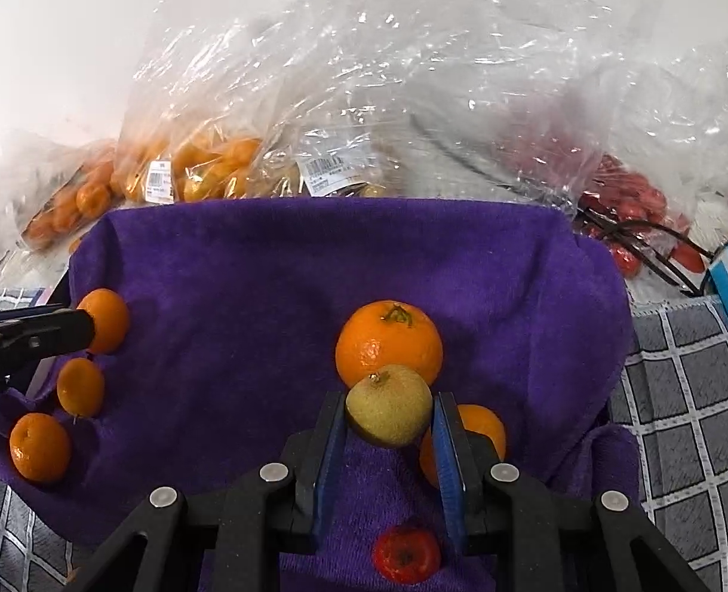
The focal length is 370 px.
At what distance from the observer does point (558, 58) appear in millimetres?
131

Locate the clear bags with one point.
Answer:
[442,82]

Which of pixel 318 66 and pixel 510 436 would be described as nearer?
pixel 510 436

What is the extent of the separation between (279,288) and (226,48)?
19.7 centimetres

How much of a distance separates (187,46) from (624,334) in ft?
1.117

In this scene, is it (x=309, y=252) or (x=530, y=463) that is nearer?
(x=530, y=463)

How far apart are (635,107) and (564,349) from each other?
0.766 feet

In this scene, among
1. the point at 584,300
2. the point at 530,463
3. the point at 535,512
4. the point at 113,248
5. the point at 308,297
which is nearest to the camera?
the point at 535,512

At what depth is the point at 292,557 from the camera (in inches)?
4.59

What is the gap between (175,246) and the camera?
0.750 feet

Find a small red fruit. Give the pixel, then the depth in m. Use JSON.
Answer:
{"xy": [406, 555], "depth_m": 0.101}

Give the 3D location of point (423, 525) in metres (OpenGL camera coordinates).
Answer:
(0.021, -0.086, -0.118)

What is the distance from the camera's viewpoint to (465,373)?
160 mm

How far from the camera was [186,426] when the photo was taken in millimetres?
157

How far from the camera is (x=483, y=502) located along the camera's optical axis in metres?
0.068

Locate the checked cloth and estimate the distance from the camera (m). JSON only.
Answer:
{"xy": [692, 441], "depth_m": 0.117}

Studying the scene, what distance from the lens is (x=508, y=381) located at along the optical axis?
0.506 ft

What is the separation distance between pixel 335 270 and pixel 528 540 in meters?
0.172

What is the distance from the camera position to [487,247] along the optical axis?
0.609 ft

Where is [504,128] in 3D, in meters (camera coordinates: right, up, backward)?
(0.075, 0.092, -0.176)
